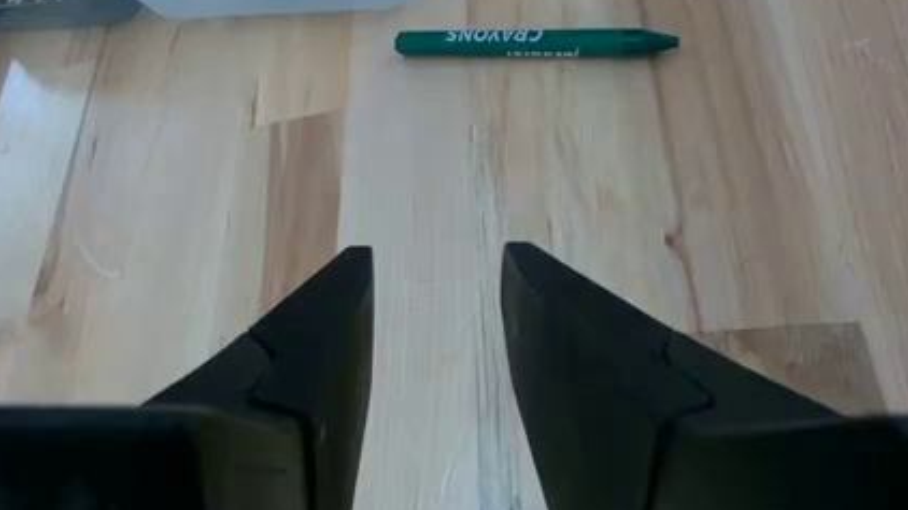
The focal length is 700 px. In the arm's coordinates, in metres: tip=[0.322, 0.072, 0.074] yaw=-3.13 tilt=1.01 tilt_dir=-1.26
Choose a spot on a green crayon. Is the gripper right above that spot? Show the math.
Green crayon: pixel (534, 39)
Going straight down, the gripper lands at: (559, 403)
Offset right in the image ≈ 0.011 m, ignoring height (the point only appears left of the landing spot because of the viewpoint)
Offset up in the image ≈ 0.105 m
Image right, in the arm's axes = (cos(yaw), sin(yaw)) = (cos(-3.13), sin(-3.13)) = (-1.000, -0.012)
Image up, in the arm's axes = (-sin(yaw), cos(yaw)) = (0.012, -1.000)
Move = offset right · image right + offset up · image up = 0.011 · (-1.000, -0.012) + 0.105 · (0.012, -1.000) = (-0.010, -0.105) m
Goal = tip + move = (0.322, 0.072) + (-0.010, -0.105) = (0.312, -0.033) m
Length of the move = √((-0.010)² + (-0.105)²) = 0.105 m
Lined up (within 0.02 m)? 0.105 ≥ 0.02, so no
